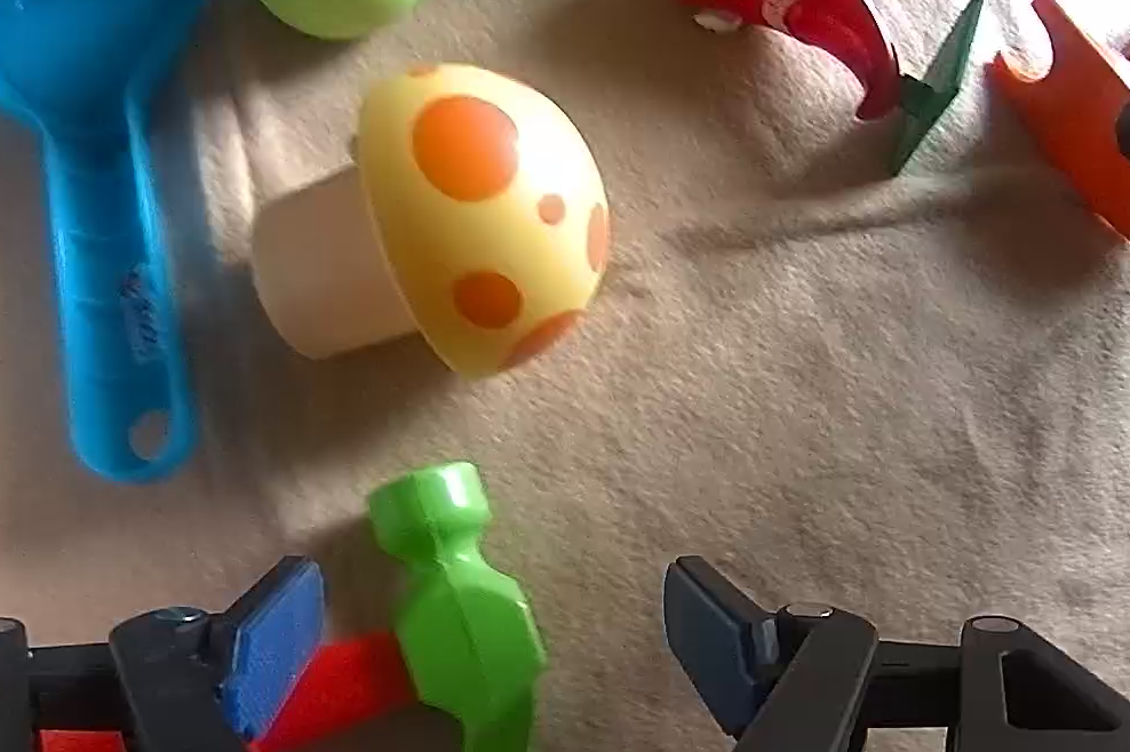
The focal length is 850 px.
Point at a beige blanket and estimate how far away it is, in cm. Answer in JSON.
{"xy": [918, 402], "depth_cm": 20.0}
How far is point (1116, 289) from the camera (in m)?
0.213
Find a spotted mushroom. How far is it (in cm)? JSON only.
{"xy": [461, 232], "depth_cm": 14.7}
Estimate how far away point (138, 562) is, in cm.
18.0
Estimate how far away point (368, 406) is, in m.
0.194
